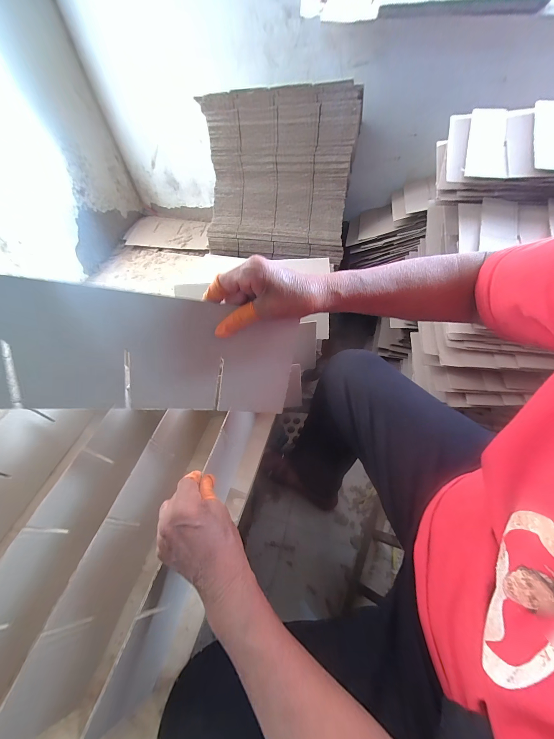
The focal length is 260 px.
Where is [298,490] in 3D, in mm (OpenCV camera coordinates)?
(58, 327, 699)

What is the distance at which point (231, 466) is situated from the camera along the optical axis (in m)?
0.457

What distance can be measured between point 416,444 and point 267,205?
0.701 m

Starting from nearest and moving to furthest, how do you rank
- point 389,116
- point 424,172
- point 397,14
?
point 397,14, point 389,116, point 424,172

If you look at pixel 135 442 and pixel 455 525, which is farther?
pixel 135 442

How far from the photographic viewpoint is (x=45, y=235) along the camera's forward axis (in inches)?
26.99

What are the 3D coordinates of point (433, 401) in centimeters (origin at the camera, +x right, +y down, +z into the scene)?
(24.7, 5.1, 41.0)

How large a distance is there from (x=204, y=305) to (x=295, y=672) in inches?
12.74

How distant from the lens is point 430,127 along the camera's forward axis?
0.637m

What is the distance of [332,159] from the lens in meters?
0.637

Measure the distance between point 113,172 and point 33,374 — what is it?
86.6cm

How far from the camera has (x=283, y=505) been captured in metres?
0.712

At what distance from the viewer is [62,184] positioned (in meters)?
0.695

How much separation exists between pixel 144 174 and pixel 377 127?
72.8 cm

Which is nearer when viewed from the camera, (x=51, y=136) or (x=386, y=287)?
(x=386, y=287)

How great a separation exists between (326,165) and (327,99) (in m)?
0.116

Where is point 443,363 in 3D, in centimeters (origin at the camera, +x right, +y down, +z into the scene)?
(30.0, -1.2, 46.6)

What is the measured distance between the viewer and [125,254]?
2.801 ft

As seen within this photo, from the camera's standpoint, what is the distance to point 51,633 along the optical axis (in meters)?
0.256

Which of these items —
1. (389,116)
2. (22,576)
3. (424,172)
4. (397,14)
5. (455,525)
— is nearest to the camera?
(455,525)

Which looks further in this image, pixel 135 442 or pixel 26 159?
pixel 26 159

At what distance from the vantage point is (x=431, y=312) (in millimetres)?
318

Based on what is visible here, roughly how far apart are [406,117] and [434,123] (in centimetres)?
8.0
